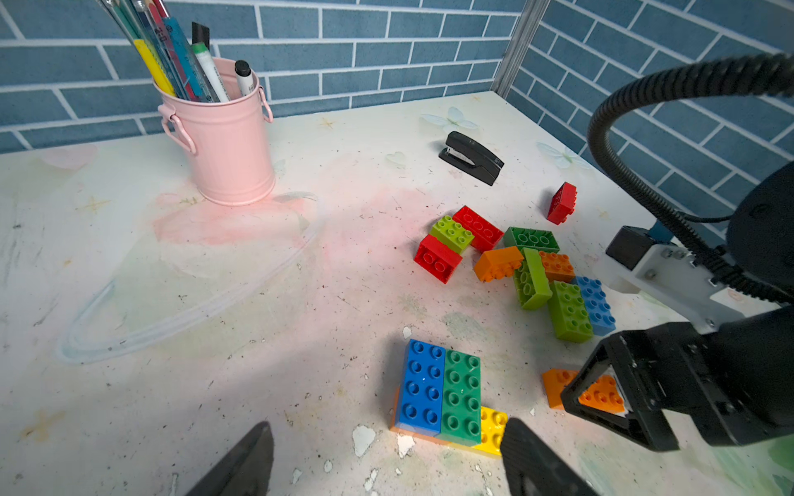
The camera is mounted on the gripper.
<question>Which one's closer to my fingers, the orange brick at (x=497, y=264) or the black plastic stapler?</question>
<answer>The orange brick</answer>
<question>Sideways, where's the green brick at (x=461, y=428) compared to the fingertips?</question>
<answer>5.6 centimetres right</answer>
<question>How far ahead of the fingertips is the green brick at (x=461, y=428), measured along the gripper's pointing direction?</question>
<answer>7.4 centimetres</answer>
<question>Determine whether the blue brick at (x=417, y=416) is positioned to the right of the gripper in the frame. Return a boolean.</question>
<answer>True</answer>
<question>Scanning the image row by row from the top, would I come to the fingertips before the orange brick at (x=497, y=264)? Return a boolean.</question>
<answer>False</answer>
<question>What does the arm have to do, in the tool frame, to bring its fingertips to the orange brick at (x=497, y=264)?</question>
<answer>12.7 centimetres right, 5.7 centimetres down and 22.4 centimetres forward</answer>
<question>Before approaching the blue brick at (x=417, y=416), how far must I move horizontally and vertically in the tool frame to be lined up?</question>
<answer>2.2 centimetres right and 9.9 centimetres down</answer>
